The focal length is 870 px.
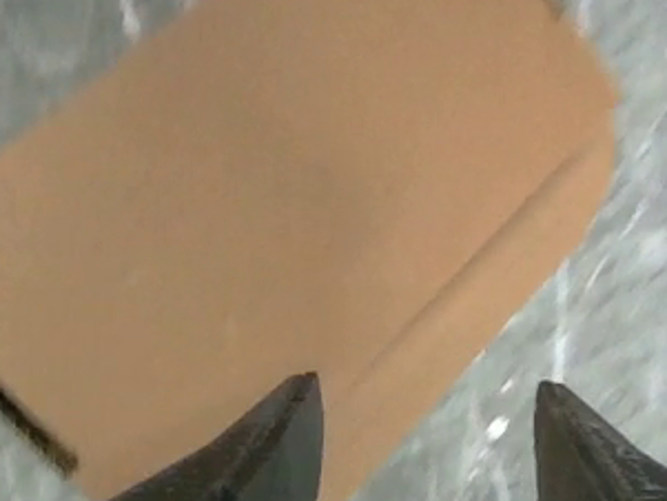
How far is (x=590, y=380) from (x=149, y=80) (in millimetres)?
204

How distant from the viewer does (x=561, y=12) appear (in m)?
0.245

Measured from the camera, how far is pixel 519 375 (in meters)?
0.308

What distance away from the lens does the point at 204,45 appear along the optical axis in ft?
0.679

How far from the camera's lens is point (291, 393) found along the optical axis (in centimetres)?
14.3

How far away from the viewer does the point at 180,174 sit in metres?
0.202

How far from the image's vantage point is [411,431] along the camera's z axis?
0.947ft

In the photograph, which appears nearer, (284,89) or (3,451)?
(284,89)

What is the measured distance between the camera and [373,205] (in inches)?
8.62

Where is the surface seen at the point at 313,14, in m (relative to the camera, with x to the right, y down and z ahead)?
(-0.004, -0.058, 0.217)

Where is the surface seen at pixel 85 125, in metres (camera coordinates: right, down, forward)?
(-0.053, -0.027, 0.196)

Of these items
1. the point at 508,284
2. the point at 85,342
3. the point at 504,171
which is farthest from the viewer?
the point at 508,284

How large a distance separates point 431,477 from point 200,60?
16.1cm

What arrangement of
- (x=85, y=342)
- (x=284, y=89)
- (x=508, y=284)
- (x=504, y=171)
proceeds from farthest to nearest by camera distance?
1. (x=508, y=284)
2. (x=504, y=171)
3. (x=284, y=89)
4. (x=85, y=342)

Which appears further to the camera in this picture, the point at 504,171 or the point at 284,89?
the point at 504,171

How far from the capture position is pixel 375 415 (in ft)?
0.912

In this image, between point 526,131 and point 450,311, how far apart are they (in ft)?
0.250

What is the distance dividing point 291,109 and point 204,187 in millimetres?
29

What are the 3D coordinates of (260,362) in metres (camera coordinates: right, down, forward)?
(-0.017, 0.026, 0.205)

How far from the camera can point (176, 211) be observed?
20.0 centimetres

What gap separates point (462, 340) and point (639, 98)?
12.6 centimetres

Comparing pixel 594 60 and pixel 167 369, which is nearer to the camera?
pixel 167 369

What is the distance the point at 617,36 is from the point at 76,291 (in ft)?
0.765
